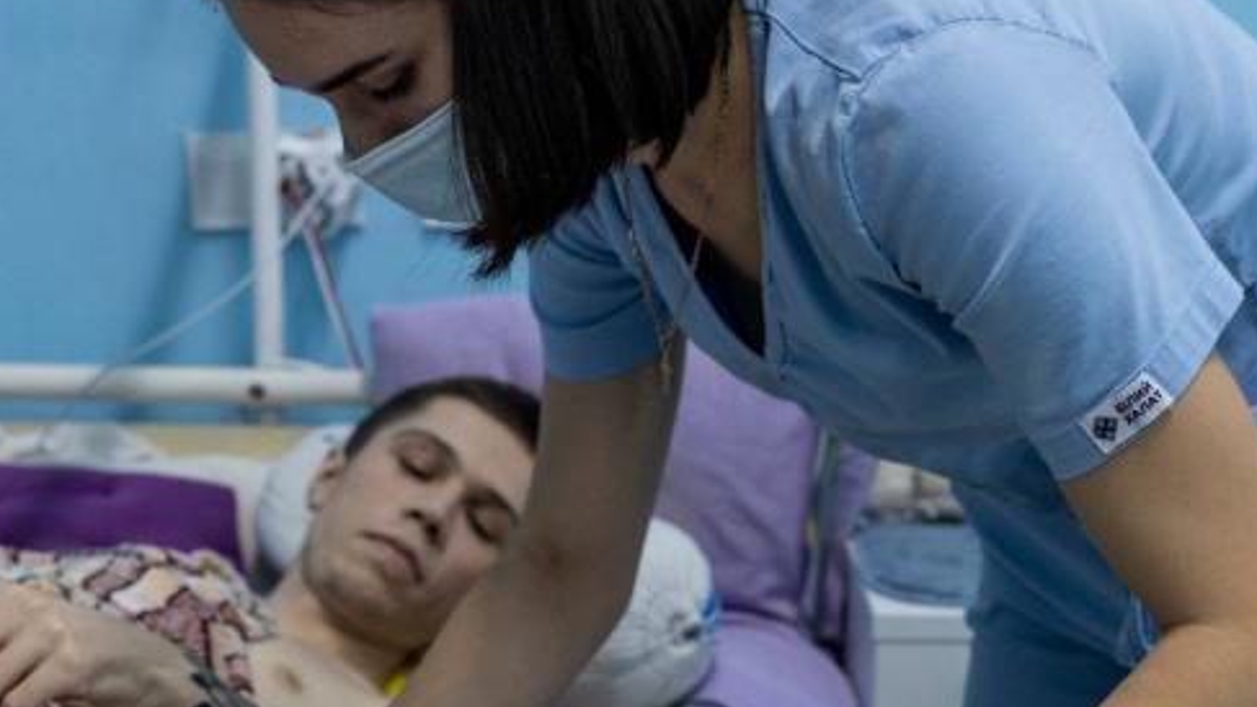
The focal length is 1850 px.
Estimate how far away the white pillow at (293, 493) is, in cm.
204.3
